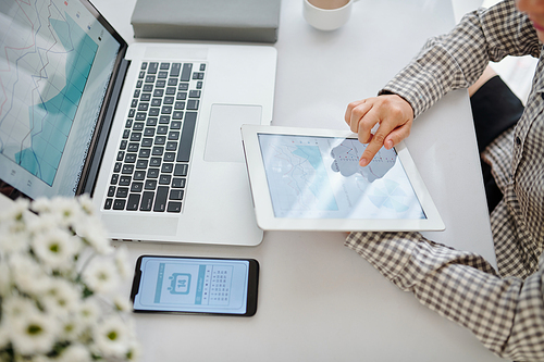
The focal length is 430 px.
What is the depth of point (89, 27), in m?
0.69
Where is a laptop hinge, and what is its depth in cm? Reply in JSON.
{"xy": [102, 133], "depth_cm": 70.3}
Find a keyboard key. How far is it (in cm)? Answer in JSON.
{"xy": [187, 137], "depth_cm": 70.7}
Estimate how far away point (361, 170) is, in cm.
65.1
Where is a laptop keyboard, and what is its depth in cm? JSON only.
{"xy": [157, 139], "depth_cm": 70.3}
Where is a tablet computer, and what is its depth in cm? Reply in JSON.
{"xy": [333, 184], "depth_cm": 62.4}
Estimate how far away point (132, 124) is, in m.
0.72
